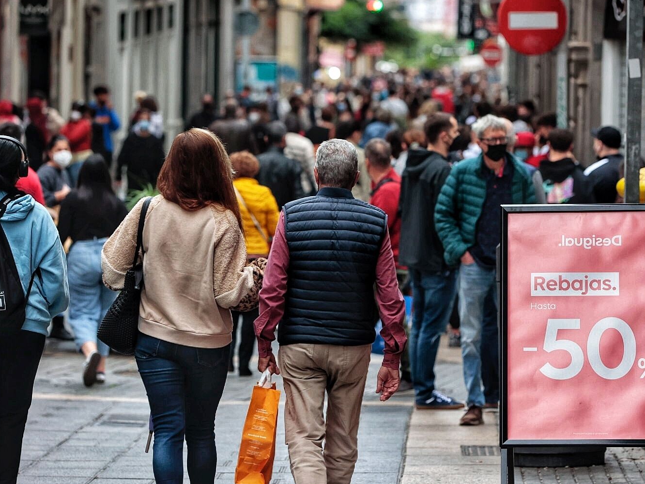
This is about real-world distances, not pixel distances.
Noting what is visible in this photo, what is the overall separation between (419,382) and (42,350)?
615 centimetres

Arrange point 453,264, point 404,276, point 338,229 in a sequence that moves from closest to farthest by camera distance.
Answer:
point 338,229 → point 453,264 → point 404,276

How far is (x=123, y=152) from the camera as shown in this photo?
34941mm

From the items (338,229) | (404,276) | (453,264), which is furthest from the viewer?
(404,276)

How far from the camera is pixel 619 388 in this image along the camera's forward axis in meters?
11.4

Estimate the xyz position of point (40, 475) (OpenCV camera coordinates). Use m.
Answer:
(-1.49, 1.24, 14.16)

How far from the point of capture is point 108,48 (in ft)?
187

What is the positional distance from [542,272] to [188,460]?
1.76 metres

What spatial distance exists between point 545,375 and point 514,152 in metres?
14.4

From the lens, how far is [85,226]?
20206 mm

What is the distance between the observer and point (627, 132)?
46.1ft

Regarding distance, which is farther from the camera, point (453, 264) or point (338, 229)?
point (453, 264)

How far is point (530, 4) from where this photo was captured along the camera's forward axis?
26044 mm

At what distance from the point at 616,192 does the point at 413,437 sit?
3.88m

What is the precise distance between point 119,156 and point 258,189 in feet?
49.4

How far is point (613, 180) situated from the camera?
19.3m

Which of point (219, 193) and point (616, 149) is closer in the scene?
point (219, 193)

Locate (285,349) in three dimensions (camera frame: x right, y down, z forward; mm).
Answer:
(-159, 464, 11602)

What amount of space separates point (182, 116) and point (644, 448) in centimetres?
5403

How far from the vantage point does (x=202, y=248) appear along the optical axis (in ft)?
37.5

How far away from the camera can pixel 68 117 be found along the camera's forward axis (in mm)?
52726

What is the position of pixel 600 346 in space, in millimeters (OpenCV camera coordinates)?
(1186, 445, 11412)

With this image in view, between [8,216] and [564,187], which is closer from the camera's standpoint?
[8,216]
